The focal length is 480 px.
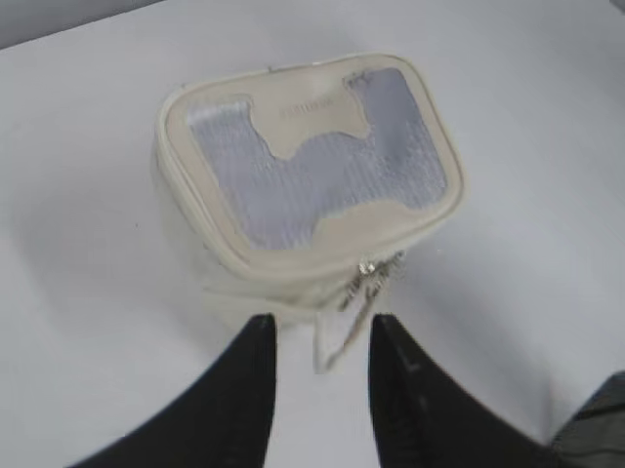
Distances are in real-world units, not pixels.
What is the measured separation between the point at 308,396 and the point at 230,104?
0.22m

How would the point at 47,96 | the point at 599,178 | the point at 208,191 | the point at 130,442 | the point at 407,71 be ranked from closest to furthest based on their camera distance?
the point at 130,442 < the point at 208,191 < the point at 407,71 < the point at 47,96 < the point at 599,178

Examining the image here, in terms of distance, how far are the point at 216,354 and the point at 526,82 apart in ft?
1.57

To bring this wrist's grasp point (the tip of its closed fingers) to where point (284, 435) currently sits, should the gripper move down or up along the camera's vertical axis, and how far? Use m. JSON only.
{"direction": "down", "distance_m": 0.124}

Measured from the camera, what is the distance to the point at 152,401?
0.35 m

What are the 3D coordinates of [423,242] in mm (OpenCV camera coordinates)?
(105, 23, 455)

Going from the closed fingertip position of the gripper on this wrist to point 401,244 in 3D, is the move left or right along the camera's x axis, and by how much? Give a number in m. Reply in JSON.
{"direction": "right", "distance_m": 0.051}

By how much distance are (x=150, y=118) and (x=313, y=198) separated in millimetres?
240

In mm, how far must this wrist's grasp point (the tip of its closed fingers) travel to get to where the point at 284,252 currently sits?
147

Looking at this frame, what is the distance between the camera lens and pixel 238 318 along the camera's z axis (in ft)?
1.25

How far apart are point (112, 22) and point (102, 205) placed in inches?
8.30

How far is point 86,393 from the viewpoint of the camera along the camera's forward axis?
13.42 inches

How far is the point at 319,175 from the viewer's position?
298 millimetres

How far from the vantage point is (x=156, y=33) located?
0.50 m

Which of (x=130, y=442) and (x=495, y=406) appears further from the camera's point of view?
(x=495, y=406)

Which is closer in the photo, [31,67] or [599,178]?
[31,67]

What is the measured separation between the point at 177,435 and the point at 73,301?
34.0 centimetres

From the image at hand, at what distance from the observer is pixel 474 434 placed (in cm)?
7.0

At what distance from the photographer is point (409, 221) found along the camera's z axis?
11.64 inches

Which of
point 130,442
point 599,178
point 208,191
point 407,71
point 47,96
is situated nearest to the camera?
point 130,442

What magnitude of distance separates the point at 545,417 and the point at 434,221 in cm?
22.6

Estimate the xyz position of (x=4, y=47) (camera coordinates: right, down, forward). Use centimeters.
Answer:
(-30.1, -16.7, 47.3)

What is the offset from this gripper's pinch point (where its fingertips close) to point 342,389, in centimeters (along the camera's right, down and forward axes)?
(2.1, 9.9, 25.8)

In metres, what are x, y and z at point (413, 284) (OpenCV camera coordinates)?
(0.091, 0.060, 0.433)

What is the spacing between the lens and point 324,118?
1.042ft

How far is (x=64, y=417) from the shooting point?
331mm
